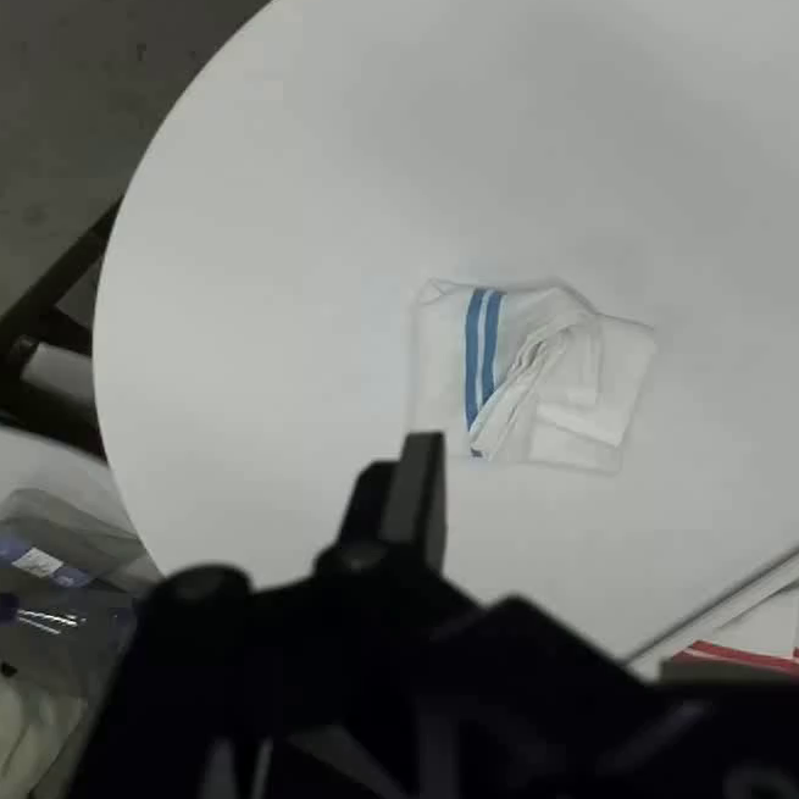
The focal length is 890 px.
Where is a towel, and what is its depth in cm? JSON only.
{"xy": [531, 365], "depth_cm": 69.2}
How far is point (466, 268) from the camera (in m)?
0.684
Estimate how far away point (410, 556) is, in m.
0.115
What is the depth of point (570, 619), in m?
0.853
